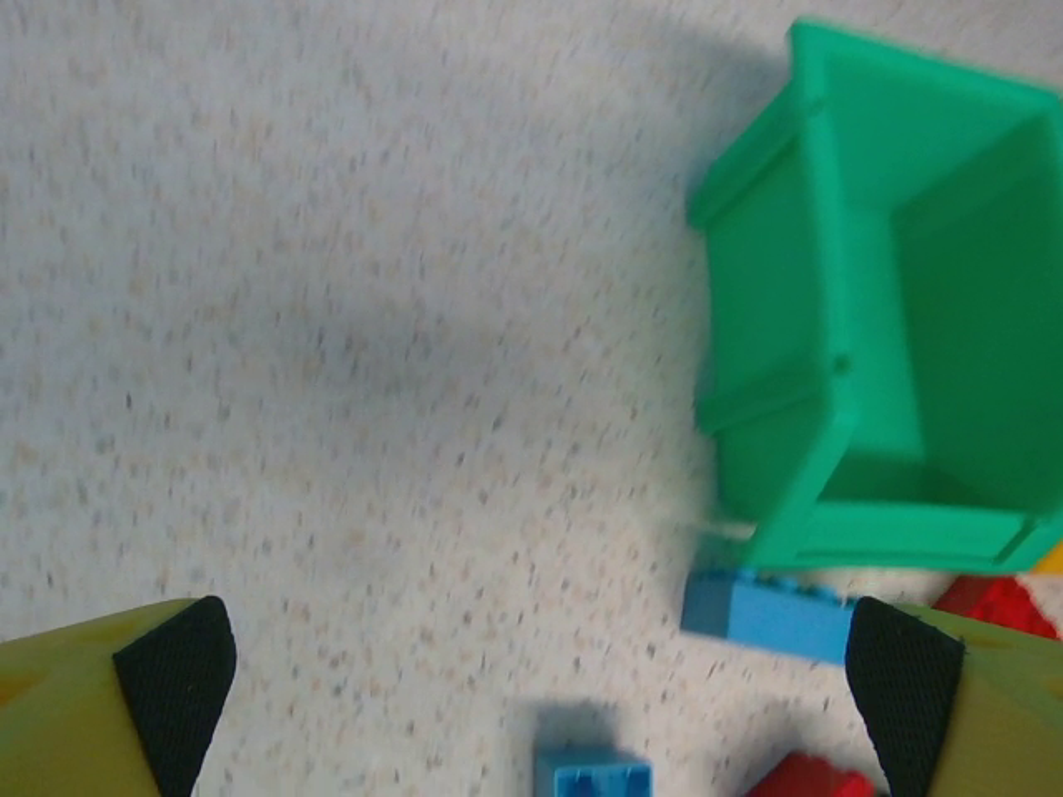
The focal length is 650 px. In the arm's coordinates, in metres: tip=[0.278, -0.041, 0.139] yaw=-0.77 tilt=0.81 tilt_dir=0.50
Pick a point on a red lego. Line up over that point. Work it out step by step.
Red lego: at (999, 601)
Going straight down, the gripper lands at: (427, 611)
Offset right in the picture ≈ 0.217 m
Offset up in the picture ≈ 0.002 m
Picture right, in the arm's axes = (cos(yaw), sin(yaw)) = (cos(-0.77), sin(-0.77)) = (0.718, -0.696)
Picture up, in the arm's axes = (-sin(yaw), cos(yaw)) = (0.696, 0.718)
Move = offset right × picture right + offset up × picture up = 0.217 × (0.718, -0.696) + 0.002 × (0.696, 0.718) = (0.157, -0.150) m
Target = tip + move = (0.278, -0.041) + (0.157, -0.150) = (0.435, -0.191) m
Distance to move = √(0.157² + (-0.150)²) = 0.217 m
Lined up to begin with (within 0.02 m)? 0.217 ≥ 0.02, so no
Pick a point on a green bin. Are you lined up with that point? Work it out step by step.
Green bin: at (881, 407)
Going straight down, the gripper lands at: (427, 611)
Offset right in the picture ≈ 0.190 m
Offset up in the picture ≈ 0.083 m
Picture right, in the arm's axes = (cos(yaw), sin(yaw)) = (cos(-0.77), sin(-0.77)) = (0.718, -0.696)
Picture up, in the arm's axes = (-sin(yaw), cos(yaw)) = (0.696, 0.718)
Move = offset right × picture right + offset up × picture up = 0.190 × (0.718, -0.696) + 0.083 × (0.696, 0.718) = (0.194, -0.073) m
Target = tip + move = (0.278, -0.041) + (0.194, -0.073) = (0.472, -0.114) m
Distance to move = √(0.194² + (-0.073)²) = 0.207 m
Lined up (within 0.02 m)? 0.207 ≥ 0.02, so no
